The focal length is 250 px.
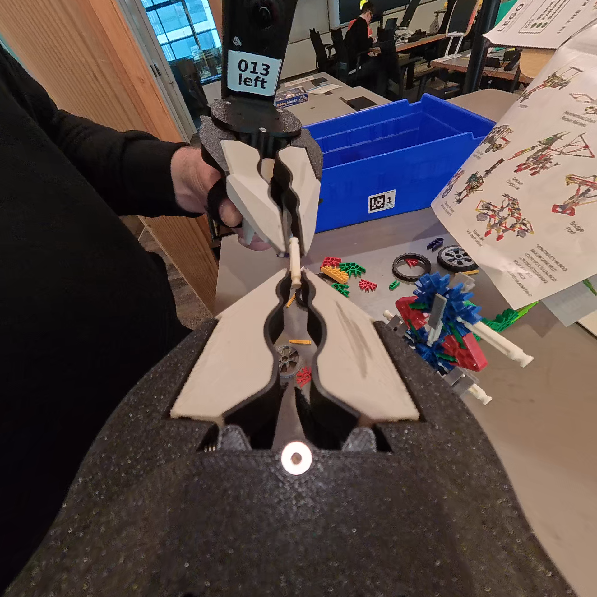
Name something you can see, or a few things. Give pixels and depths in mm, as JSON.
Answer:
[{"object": "rod", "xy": [294, 262], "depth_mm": 139}]

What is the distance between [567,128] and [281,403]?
1.032 ft

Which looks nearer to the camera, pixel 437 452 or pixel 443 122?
pixel 437 452

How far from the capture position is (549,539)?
0.505ft

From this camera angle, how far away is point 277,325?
10.3 centimetres

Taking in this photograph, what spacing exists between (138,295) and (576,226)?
0.34 meters

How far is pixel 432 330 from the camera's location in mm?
157

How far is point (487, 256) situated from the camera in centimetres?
19.5

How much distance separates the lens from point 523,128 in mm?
209

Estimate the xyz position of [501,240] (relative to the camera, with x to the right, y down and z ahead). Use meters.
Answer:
(0.156, -0.044, 0.193)

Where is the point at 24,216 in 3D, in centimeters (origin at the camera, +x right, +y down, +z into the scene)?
(-18.7, -5.6, 17.1)

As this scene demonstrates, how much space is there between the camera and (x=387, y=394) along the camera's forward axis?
6.9 cm

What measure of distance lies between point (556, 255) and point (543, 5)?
0.975 ft

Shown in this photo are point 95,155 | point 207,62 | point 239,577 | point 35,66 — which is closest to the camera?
point 239,577

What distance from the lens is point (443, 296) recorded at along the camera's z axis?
0.13 metres

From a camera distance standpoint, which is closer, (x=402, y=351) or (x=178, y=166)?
(x=402, y=351)

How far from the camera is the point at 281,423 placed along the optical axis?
23.0 centimetres

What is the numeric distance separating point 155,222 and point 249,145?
0.69 metres
